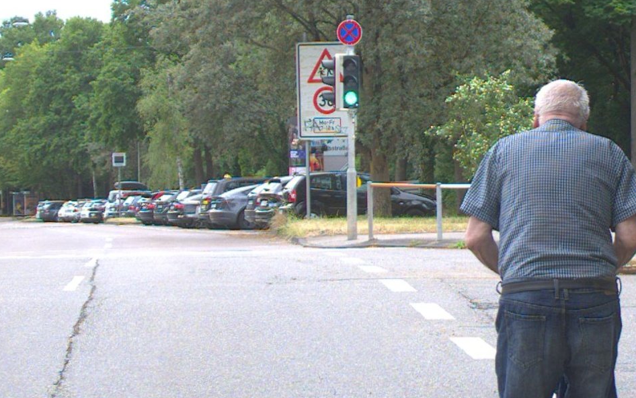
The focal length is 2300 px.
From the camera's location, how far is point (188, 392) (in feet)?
47.9

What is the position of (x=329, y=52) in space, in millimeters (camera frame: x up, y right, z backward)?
(3037, 227, -48070)

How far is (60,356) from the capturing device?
55.0ft

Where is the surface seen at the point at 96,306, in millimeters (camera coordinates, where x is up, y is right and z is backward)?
(-973, -2022, -21129)

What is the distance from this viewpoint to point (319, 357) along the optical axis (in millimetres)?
16656

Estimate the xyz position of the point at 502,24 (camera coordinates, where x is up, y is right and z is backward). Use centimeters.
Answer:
(352, 375, -4674)

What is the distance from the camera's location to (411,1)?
45122mm

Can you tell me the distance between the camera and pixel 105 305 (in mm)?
21161

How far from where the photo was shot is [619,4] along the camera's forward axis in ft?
180

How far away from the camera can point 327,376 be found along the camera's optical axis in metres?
15.5

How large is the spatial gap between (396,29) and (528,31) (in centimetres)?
275

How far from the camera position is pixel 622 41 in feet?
204

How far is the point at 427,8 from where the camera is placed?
148 feet
